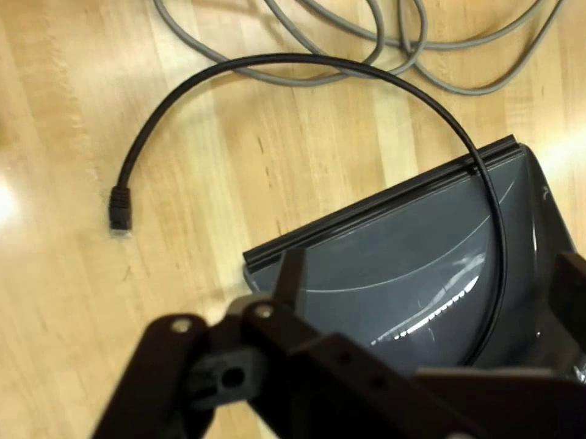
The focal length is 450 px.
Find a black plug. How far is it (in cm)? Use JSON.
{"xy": [119, 205], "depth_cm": 27.6}
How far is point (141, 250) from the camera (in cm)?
29.5
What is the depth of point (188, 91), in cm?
28.6
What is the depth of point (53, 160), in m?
0.273
